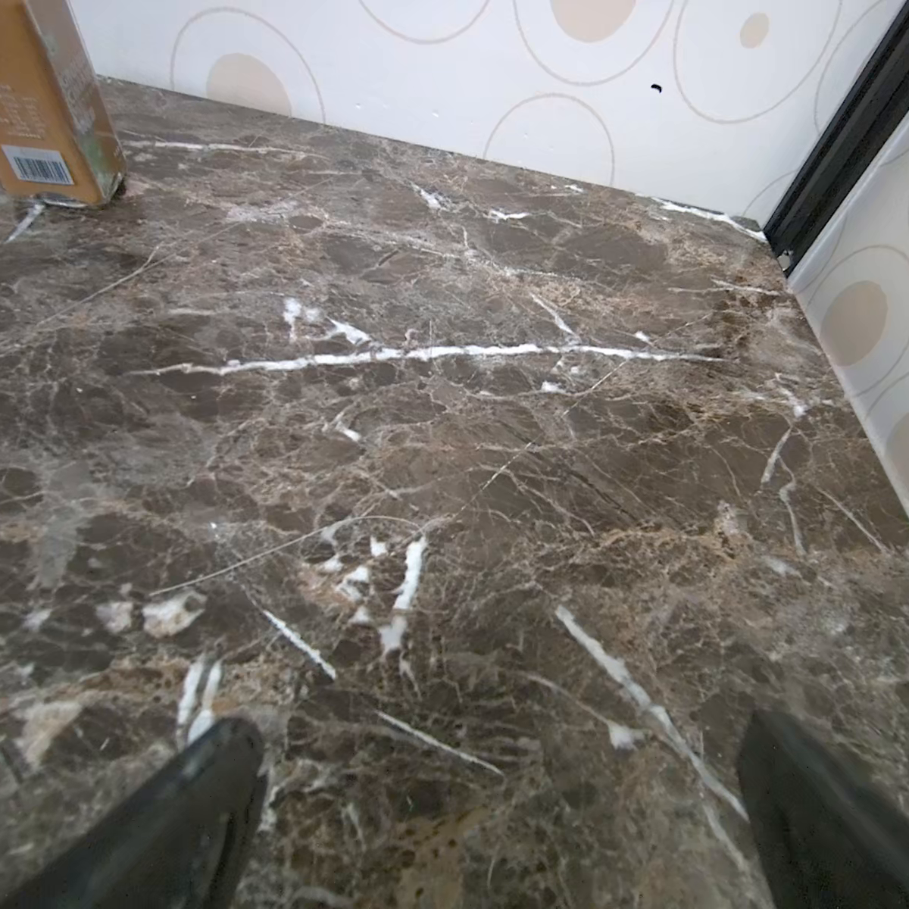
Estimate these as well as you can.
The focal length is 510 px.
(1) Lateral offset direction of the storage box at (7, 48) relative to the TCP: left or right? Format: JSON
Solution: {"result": "left"}
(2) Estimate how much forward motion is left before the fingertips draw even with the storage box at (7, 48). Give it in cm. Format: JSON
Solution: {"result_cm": 17.4}
